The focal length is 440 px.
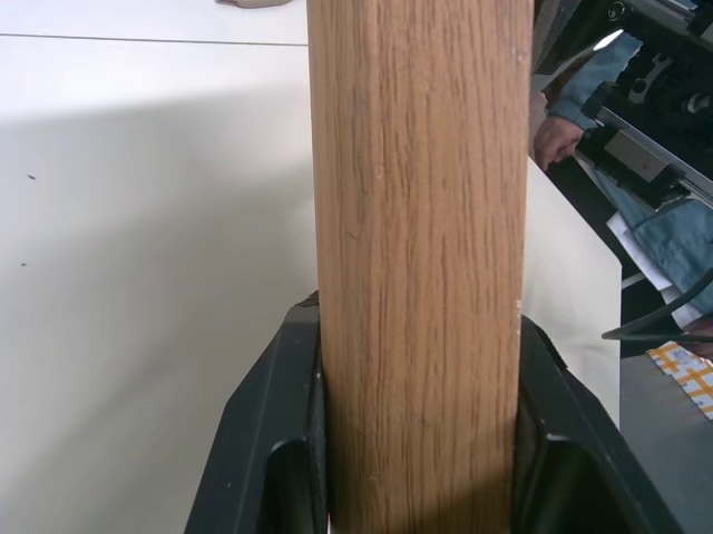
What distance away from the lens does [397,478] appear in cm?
6.4

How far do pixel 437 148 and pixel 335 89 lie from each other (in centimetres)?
1.7

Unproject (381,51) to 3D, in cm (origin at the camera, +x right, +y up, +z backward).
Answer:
(0.3, 2.9, -5.9)

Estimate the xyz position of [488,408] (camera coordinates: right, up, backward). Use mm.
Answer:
(19, -20, -64)

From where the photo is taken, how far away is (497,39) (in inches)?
2.38

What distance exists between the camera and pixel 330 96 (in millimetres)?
63

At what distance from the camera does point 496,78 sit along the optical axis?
61 millimetres

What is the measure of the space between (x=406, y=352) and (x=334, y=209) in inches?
0.90

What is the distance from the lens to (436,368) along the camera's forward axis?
63 millimetres

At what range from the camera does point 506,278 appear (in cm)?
6.2

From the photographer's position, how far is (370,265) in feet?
0.20

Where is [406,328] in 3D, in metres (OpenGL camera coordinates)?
(0.007, -0.009, -0.062)

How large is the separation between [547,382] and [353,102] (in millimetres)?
49

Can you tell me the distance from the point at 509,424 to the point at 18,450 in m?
0.15

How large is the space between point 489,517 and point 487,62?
2.61 inches

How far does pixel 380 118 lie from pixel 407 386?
37 mm

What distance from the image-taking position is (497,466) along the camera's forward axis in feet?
0.21

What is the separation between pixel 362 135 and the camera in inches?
2.37
